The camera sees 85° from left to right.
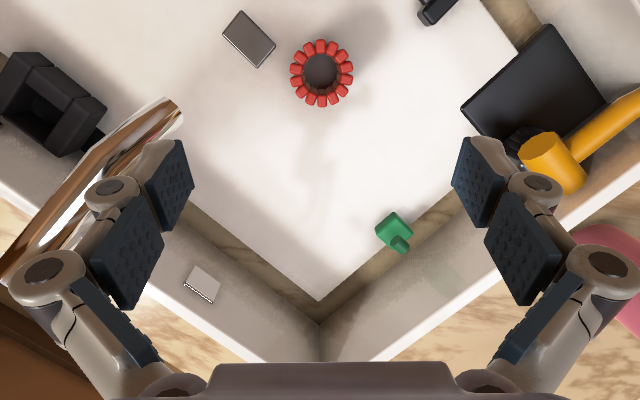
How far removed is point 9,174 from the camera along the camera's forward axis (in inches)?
9.17

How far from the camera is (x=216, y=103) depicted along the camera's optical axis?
0.28 metres

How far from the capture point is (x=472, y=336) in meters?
0.40

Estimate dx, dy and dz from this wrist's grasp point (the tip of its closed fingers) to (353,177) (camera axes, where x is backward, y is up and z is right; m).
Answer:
(-0.170, 0.005, 0.029)

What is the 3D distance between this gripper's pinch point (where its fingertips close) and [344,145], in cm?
16.3

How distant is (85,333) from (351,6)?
0.860 feet

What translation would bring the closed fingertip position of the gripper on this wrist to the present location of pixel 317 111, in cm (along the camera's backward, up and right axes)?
(-14.8, 5.7, -0.3)

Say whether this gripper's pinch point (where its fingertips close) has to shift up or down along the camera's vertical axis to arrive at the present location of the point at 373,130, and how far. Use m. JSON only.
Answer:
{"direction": "up", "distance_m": 0.043}

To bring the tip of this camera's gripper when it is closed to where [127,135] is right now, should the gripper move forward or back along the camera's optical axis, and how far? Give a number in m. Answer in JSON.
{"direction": "forward", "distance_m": 0.052}

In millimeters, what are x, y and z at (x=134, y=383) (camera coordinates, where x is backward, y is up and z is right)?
(-69, -36, -36)

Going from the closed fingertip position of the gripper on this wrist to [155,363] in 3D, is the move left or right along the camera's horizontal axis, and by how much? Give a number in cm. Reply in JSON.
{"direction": "left", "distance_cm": 3.5}

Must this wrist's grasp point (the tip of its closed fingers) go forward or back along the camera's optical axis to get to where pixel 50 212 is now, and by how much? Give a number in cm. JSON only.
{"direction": "forward", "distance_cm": 4.7}

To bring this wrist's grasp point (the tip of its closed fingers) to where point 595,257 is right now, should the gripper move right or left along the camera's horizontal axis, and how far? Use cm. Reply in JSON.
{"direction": "right", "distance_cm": 6.5}

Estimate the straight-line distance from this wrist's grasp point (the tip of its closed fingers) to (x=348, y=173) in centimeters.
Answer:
17.0

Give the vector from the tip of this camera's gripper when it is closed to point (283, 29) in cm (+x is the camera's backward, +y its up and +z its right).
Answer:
(-12.5, 11.3, -2.9)

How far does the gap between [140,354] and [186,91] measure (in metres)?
0.25

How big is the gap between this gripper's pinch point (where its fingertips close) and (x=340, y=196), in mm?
178

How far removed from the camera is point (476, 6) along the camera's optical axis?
0.26m

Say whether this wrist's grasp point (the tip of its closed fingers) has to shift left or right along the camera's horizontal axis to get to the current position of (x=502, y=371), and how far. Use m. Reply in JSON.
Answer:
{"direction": "right", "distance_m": 0.036}

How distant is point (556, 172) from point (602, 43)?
90mm
